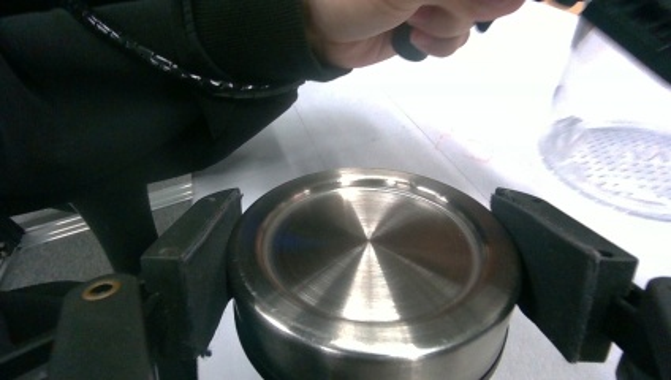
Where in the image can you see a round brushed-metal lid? 372,269
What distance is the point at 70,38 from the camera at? That's 18.7 cm.
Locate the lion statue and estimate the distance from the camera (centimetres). I can't spot any lion statue.
